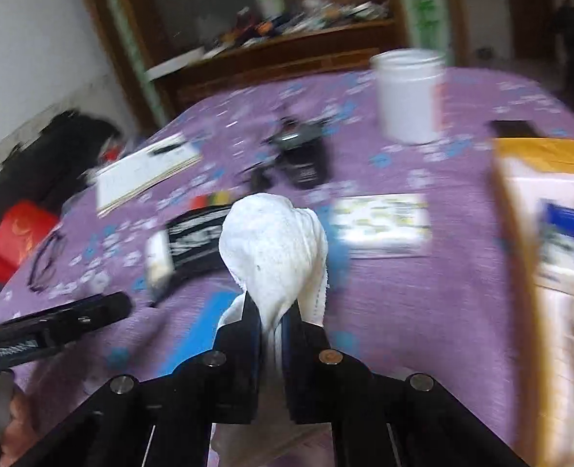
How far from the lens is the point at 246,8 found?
112.3cm

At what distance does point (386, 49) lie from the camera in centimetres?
97.0

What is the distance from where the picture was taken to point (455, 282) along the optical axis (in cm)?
18.5

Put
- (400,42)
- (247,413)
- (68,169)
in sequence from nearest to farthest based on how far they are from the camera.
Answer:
1. (247,413)
2. (400,42)
3. (68,169)

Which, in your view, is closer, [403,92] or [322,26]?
[403,92]

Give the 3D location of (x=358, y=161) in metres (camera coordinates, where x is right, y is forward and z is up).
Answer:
(0.082, 0.326, 0.080)

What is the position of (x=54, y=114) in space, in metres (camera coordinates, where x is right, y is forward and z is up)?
(-1.247, 1.158, 0.635)

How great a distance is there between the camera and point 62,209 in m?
0.921

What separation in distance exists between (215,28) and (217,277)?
147.9 centimetres

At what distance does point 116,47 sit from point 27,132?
0.685 metres

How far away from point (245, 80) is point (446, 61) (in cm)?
91.7

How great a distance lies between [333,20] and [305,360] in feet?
4.197

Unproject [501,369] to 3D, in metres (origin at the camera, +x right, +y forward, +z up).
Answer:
(0.128, 0.129, -0.081)

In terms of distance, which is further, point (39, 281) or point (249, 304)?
point (39, 281)

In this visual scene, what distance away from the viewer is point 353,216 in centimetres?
22.9

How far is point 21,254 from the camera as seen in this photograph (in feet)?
1.994

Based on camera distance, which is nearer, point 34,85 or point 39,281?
point 39,281

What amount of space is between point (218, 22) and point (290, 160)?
137.1 cm

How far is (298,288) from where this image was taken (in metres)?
0.114

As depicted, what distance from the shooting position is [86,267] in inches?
12.14

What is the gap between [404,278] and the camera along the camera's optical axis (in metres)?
0.203

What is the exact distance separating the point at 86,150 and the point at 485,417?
156.3cm

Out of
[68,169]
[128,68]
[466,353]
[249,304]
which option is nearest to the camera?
[249,304]
